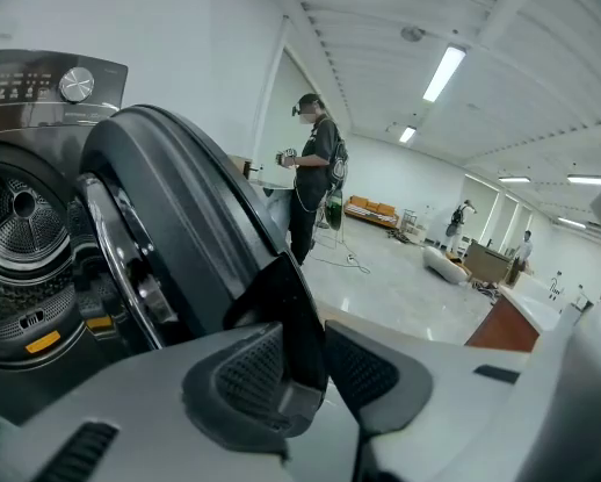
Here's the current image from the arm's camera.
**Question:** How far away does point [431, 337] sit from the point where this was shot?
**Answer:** Looks like 4.0 ft.

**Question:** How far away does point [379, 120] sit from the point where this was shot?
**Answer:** Looks like 12.0 ft.

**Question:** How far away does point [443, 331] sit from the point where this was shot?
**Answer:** Looks like 4.3 ft.

